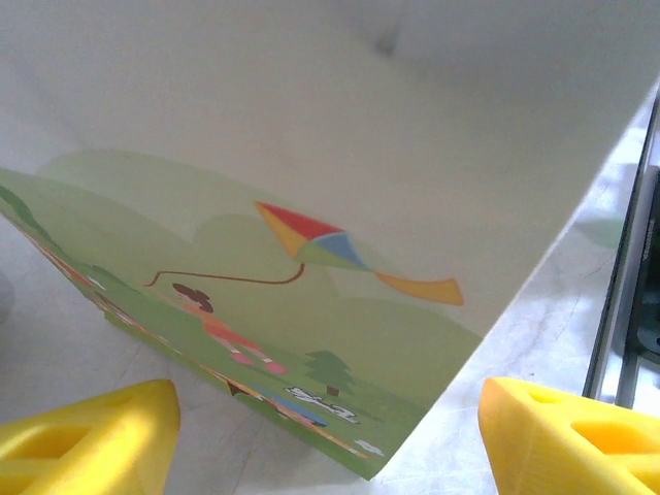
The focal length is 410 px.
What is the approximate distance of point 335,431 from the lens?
0.179 meters

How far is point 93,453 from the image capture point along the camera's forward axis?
0.204 ft

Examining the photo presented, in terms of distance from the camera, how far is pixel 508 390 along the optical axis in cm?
8.1

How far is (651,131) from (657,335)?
23.1 centimetres

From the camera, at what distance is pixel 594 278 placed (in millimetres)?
299

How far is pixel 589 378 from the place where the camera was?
0.259m

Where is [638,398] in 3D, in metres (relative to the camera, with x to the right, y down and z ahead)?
(0.197, 0.094, 0.252)

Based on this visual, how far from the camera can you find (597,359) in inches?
10.48

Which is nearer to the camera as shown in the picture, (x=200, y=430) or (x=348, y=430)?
(x=348, y=430)

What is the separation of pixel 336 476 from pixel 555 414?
19.2cm

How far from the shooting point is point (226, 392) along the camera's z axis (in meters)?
0.257

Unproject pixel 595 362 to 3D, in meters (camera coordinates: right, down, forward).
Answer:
(0.180, 0.075, 0.265)

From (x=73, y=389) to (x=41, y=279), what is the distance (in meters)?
0.098

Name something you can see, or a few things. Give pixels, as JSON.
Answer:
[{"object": "paper bag", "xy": [309, 155]}]

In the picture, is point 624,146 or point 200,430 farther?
point 624,146

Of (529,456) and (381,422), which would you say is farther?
(381,422)

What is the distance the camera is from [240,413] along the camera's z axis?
251mm

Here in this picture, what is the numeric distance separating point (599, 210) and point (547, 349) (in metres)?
0.143
